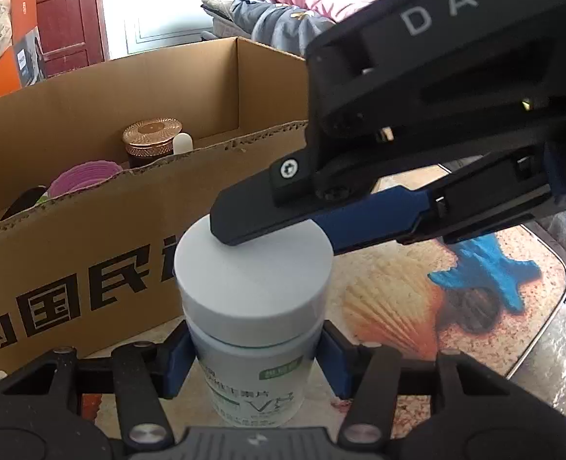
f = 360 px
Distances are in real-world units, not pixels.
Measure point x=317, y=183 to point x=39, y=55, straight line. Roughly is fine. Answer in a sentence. The 3D distance between point x=317, y=183 and point x=39, y=55 comes to 1.61 m.
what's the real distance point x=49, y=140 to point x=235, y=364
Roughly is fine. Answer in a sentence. The distance from point x=49, y=140 to point x=235, y=364 is 0.30 m.
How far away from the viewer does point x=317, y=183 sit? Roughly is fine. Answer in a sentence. From where the picture was taken, point x=317, y=183 is about 0.08 m away.
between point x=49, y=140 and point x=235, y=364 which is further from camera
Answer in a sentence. Between point x=235, y=364 and point x=49, y=140, the one that lies farther from the camera is point x=49, y=140.
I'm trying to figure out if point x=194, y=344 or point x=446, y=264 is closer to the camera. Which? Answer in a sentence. Point x=194, y=344 and point x=446, y=264 differ in depth, and the closer of them is point x=194, y=344.
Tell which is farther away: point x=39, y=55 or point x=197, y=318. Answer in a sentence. Between point x=39, y=55 and point x=197, y=318, the one lying at greater depth is point x=39, y=55.
